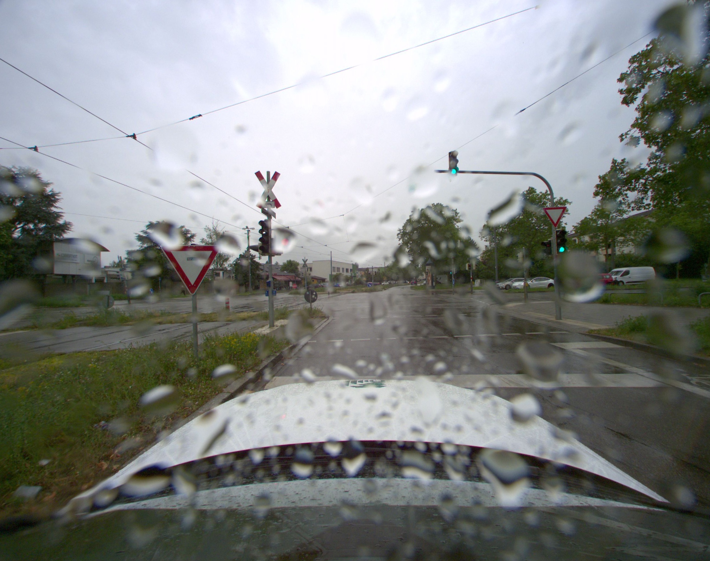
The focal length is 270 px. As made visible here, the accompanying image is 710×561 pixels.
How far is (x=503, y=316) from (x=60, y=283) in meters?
58.2

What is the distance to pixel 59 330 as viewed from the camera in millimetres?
9451

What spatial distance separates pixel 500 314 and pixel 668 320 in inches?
180

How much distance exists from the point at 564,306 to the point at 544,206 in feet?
18.8

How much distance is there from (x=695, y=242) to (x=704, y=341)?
64386mm

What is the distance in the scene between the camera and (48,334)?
8569mm

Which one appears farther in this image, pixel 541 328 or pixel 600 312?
pixel 600 312

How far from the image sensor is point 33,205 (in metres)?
34.5

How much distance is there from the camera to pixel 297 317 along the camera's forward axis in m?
10.8

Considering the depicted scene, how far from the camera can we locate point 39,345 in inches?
278

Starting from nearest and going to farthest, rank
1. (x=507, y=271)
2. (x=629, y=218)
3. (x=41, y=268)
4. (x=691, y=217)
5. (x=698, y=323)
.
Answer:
(x=698, y=323) < (x=629, y=218) < (x=41, y=268) < (x=691, y=217) < (x=507, y=271)

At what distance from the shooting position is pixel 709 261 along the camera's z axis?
41389 millimetres

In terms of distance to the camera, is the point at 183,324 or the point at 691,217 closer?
the point at 183,324

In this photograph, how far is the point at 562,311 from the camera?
10.9 metres

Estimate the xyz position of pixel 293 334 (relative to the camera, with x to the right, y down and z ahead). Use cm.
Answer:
(-184, 153, 740)

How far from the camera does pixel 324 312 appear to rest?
11894 millimetres

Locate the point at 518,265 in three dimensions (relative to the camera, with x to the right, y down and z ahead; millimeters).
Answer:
(33339, -2736, 55847)

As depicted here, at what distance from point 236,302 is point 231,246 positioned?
4075cm

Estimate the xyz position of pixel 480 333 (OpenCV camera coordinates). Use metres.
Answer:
(3.37, 1.50, 7.44)

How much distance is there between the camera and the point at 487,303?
16.1m

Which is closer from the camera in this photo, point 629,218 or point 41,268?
point 629,218

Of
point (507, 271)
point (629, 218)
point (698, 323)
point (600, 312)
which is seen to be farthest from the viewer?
point (507, 271)

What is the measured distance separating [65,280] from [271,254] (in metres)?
55.3
